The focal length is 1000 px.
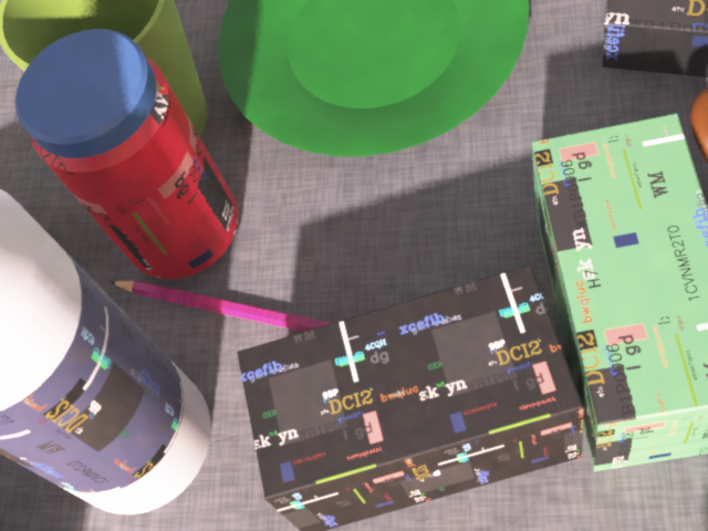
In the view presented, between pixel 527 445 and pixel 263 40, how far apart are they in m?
0.294

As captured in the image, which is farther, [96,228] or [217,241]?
[96,228]

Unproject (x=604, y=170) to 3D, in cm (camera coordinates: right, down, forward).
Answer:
(10.9, -4.1, 43.6)

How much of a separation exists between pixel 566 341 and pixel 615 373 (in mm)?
68

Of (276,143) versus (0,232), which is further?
(276,143)

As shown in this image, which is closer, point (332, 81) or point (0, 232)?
point (0, 232)

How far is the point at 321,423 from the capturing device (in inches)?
15.99

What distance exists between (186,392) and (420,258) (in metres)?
0.137

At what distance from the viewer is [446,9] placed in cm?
57.7

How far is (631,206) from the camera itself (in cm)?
42.6

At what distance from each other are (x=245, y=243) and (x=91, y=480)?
160mm

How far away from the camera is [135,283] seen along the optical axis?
20.86 inches

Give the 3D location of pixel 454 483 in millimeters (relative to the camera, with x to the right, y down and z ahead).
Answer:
(44, 96, 441)

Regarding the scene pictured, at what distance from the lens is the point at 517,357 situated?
40.3cm

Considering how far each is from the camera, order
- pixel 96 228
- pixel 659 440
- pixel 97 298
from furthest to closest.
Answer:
1. pixel 96 228
2. pixel 659 440
3. pixel 97 298

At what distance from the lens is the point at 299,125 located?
0.549 metres

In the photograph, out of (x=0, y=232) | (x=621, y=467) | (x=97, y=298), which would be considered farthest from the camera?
(x=621, y=467)

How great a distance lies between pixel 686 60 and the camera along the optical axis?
0.520 meters

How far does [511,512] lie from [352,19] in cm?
29.9

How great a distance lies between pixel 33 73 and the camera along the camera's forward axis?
438 millimetres

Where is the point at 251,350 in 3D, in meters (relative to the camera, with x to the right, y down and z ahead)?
(-0.044, 0.036, 0.427)

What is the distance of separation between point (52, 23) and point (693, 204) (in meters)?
0.340

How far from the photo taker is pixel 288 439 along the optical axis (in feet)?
1.331
